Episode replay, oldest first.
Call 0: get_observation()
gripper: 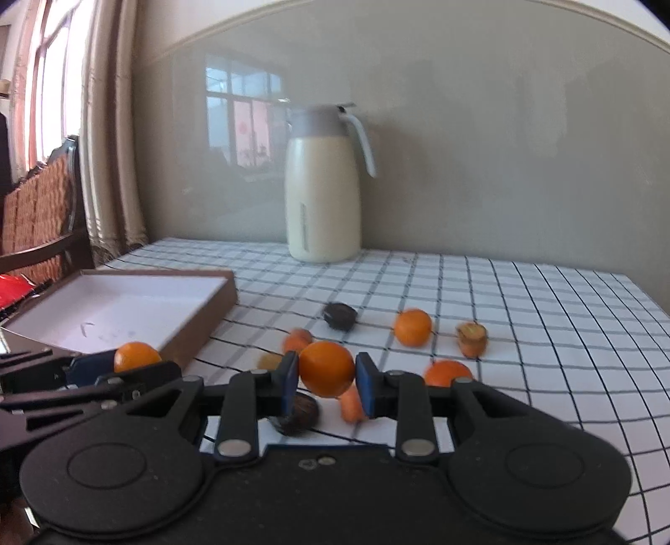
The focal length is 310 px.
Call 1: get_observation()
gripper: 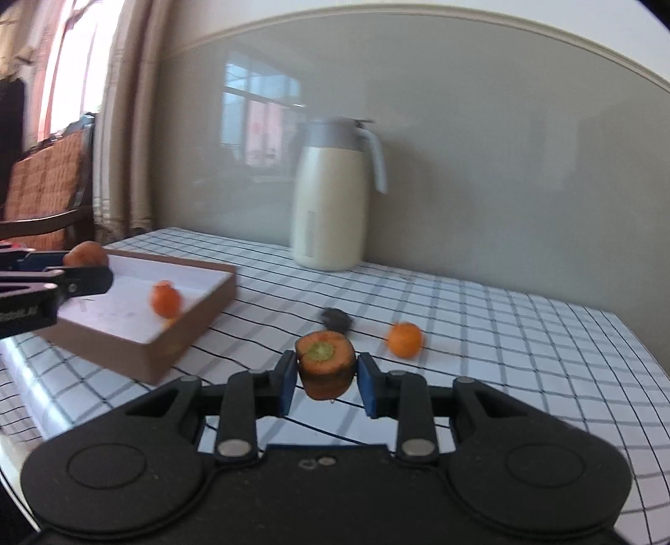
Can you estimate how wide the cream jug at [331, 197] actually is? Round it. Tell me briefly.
5 inches wide.

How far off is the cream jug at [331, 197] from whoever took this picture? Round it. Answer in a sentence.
The cream jug at [331, 197] sits about 20 inches away.

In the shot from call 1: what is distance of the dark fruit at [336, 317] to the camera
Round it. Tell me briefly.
14 inches from the camera.

